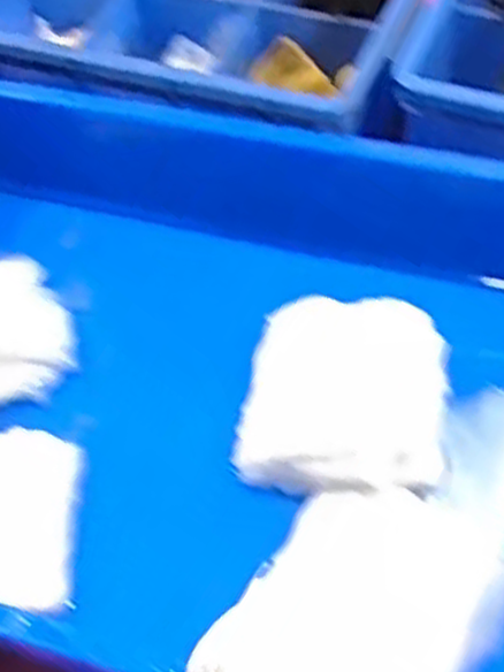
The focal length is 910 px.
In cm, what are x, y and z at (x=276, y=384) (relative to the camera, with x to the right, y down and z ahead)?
(1.7, 3.3, 61.8)

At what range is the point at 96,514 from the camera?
0.609 m

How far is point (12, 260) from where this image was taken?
737 millimetres

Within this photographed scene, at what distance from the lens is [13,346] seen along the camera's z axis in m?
0.669

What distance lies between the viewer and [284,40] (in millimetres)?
772

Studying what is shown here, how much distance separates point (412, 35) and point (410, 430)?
0.300m

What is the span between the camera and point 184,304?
75.7 cm

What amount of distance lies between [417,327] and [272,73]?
28.7 cm

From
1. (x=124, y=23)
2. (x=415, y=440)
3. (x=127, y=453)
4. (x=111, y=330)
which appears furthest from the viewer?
(x=124, y=23)

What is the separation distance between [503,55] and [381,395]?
0.333 metres

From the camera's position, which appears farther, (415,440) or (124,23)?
(124,23)

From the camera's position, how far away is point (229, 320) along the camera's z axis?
2.482ft

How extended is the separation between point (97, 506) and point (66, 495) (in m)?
0.023

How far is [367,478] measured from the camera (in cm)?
57.2

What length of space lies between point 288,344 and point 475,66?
0.996 feet

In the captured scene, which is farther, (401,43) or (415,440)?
(401,43)

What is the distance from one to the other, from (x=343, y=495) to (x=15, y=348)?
0.860ft

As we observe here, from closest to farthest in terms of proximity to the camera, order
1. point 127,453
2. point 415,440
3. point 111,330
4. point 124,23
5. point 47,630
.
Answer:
point 47,630
point 415,440
point 127,453
point 111,330
point 124,23

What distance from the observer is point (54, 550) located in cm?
58.3

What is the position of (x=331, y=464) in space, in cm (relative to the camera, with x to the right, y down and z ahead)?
(5.1, 8.1, 57.3)

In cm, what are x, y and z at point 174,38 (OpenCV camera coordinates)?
(-6.5, -24.8, 79.4)

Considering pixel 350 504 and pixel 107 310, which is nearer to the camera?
pixel 350 504

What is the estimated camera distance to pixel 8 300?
0.696 m
